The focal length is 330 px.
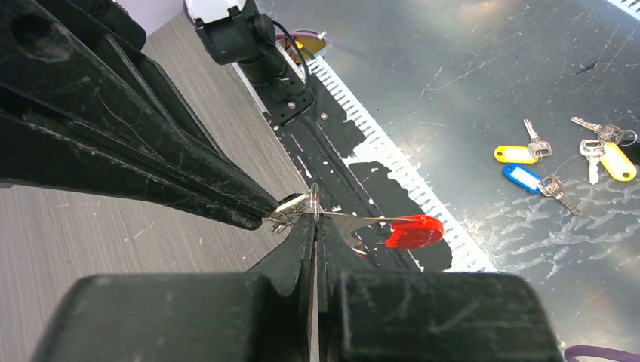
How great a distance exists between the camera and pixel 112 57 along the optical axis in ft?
0.339

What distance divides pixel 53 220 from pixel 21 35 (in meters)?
0.654

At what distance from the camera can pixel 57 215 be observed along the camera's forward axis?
1.862 ft

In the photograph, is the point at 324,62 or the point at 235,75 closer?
the point at 324,62

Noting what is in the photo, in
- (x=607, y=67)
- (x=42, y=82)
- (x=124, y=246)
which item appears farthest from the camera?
(x=124, y=246)

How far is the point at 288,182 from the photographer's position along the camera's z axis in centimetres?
46.6

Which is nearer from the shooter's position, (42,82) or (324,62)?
(42,82)

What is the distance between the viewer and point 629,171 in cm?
35.2

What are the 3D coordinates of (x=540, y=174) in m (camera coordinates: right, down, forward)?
(0.258, -0.010, 0.379)

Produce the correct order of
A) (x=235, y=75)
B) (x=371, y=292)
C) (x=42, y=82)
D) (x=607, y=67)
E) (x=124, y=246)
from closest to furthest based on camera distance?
(x=371, y=292) < (x=42, y=82) < (x=607, y=67) < (x=124, y=246) < (x=235, y=75)

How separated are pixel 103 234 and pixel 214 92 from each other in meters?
0.297

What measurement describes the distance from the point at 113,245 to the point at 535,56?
675 mm

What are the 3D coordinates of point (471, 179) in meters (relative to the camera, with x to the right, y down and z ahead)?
(0.186, -0.004, 0.399)

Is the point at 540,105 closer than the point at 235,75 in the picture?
Yes

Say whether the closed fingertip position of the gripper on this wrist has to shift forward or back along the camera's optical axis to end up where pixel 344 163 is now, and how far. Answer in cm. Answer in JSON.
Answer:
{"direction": "forward", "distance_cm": 30.1}

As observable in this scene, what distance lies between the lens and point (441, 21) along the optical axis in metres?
0.480

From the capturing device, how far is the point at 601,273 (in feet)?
1.099

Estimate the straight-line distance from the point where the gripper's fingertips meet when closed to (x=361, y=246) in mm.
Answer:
275

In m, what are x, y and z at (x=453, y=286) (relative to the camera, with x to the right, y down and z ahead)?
(0.014, 0.011, 0.034)

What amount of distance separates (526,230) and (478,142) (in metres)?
0.118

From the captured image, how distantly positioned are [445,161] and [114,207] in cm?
52.2

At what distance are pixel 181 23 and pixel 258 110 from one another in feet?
0.956

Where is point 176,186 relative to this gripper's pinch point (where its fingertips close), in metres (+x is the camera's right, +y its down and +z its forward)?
(-0.039, -0.017, -0.055)

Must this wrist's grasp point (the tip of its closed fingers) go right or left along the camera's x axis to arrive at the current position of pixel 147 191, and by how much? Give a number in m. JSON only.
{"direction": "left", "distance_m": 0.046}

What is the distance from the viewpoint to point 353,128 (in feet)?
1.519

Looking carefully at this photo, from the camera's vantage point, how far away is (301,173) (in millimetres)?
465

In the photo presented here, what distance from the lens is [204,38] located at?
15.78 inches
